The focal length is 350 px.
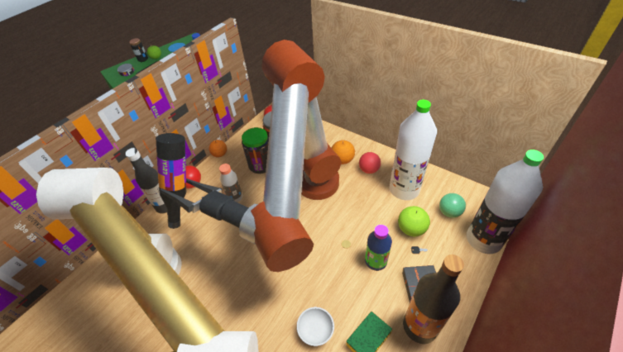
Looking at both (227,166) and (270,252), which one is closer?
(270,252)

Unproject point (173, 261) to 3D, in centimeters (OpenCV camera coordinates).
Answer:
(-35.5, 22.0, 89.4)

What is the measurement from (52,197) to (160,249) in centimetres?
28.8

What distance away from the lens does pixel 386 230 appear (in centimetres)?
79.6

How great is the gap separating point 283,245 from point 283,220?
5.3 cm

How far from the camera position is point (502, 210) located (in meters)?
0.78

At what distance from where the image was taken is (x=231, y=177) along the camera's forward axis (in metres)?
0.98

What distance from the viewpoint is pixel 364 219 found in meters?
0.99

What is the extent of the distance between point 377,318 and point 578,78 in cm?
85.3

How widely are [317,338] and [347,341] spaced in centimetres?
7.2

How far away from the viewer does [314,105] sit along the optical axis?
81.5cm

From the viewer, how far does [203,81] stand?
1.21 m

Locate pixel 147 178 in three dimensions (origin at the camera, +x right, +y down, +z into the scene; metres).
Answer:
(-0.440, 0.008, 0.932)

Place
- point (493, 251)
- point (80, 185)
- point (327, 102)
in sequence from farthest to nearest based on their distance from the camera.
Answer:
point (327, 102)
point (493, 251)
point (80, 185)

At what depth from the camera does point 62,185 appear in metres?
0.59

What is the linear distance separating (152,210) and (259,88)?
1.70 m

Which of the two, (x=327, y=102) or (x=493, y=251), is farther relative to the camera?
(x=327, y=102)

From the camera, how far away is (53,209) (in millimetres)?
600

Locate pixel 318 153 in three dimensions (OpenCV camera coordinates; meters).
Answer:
(0.017, -0.060, 0.925)

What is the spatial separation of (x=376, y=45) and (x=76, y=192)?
107.1 centimetres

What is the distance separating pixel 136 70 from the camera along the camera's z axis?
199.1 cm

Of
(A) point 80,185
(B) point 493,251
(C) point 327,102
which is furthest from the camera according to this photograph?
(C) point 327,102

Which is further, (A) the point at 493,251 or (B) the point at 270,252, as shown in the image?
(A) the point at 493,251
